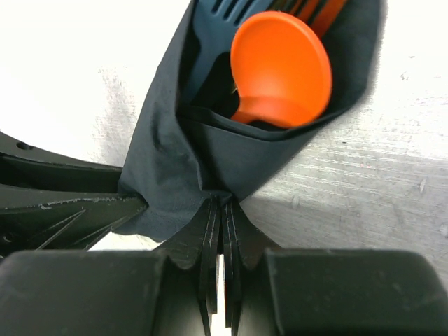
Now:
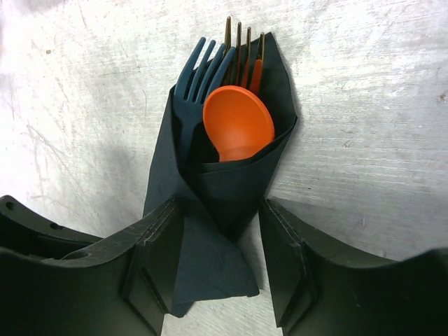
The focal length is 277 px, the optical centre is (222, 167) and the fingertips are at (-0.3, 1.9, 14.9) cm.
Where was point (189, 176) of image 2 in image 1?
[190, 123]
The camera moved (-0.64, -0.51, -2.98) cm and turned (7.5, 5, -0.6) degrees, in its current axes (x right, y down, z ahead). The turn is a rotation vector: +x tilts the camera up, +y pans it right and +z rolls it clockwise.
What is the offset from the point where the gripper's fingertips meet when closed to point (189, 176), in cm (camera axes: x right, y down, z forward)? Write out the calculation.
Same point in image 1: (190, 123)
Lens distortion: small
Corrected for the turn = (190, 123) rotated by (-7.5, -5, 0.6) degrees = (166, 159)
Parallax in x = 166 - 189 = -23 px
Pixels from centre = 166 - 222 = -56 px
Depth = (focal length · move right - pixels from centre · move ahead) / parallax = (277 · (-0.64) - (-56) · (-2.98)) / (-23) = (-177.28 - 166.88) / (-23) = -344.16 / (-23) = 15.0 cm
Right of the camera = (x - centre x) · depth / focal length = (189 - 222) · 15.0 / 277 = -1.8 cm
Down from the camera = (y - centre y) · depth / focal length = (176 - 167) · 15.0 / 277 = 0.5 cm
Offset = (right, down, depth) - fingertips = (-1.8, 0.5, 15.0) - (-0.3, 1.9, 14.9) = (-1.5, -1.4, 0.1) cm
Between the fingers? maybe
